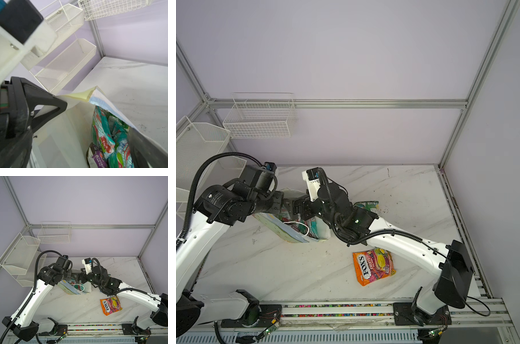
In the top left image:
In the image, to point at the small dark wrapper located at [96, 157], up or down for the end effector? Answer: As shown by the wrist cam, the gripper reaches the small dark wrapper located at [96, 157] in aim by moving down.
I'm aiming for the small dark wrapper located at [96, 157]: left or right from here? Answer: To reach the small dark wrapper located at [96, 157], the hand has to go right.
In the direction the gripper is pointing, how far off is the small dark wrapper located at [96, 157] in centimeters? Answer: Moving straight along its axis, the tool tip reaches the level of the small dark wrapper located at [96, 157] after 6.8 cm.
